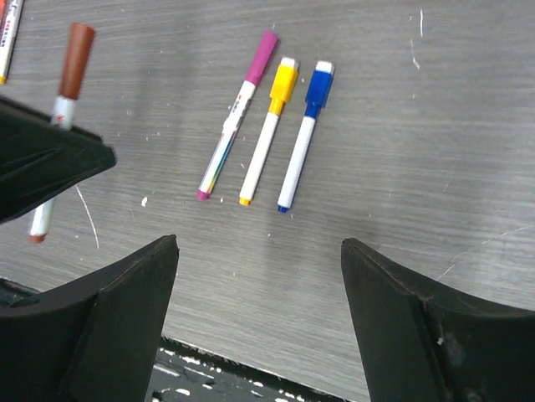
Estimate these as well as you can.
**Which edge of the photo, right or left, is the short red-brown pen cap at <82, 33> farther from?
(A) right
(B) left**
A

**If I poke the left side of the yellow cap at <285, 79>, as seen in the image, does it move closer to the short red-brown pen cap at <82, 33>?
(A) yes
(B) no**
B

